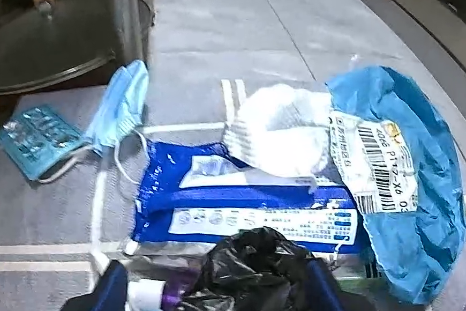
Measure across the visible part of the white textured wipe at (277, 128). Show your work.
Physical size ≈ 6.4 cm
Endpoints: (233, 120), (329, 139)
Size in pixels = √((329 - 233)² + (139 - 120)²) = 98 px
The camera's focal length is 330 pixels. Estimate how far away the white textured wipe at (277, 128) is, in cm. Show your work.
Distance = focal length · physical size / size in pixels = 330 · 6.4 / 98 = 21.6 cm
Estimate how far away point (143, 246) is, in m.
0.209
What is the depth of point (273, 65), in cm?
77.0
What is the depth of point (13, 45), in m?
0.414
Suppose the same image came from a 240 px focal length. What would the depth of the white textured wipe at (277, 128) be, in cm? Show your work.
Distance = focal length · physical size / size in pixels = 240 · 6.4 / 98 = 15.7 cm
